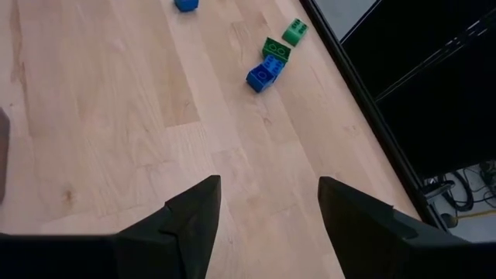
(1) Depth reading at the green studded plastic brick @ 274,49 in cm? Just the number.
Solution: 42.8
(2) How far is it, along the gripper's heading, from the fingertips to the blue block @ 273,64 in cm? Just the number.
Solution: 33.5
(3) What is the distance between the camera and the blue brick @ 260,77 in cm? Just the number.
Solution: 38.7
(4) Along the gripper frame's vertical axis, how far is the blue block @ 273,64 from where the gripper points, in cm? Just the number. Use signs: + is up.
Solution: 2.9
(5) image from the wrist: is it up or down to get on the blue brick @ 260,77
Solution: up
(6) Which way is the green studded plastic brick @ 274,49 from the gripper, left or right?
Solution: right
